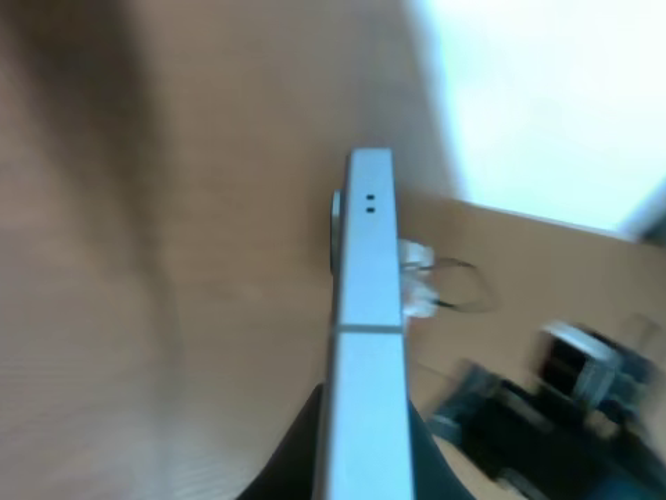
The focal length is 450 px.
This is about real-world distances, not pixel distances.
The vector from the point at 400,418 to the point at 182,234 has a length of 230 millimeters.
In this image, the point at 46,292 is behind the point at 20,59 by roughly 33 millimeters.
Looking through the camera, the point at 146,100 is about 221 millimeters away.
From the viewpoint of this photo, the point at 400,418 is 63 millimeters away.
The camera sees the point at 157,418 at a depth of 292 millimeters.
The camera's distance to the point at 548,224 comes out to 1010 millimeters.
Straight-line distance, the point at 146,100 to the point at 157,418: 194 millimeters.
